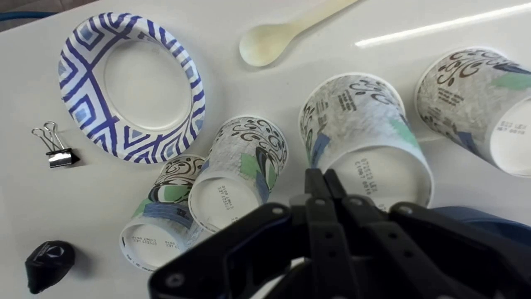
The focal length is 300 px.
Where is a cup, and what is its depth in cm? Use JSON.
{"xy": [246, 161], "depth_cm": 26.1}
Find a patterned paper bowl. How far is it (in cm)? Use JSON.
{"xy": [131, 85], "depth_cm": 33.7}
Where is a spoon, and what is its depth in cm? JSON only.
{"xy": [264, 42], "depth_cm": 29.3}
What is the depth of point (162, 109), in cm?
34.3
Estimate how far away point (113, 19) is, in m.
0.274
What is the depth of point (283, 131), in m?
0.338
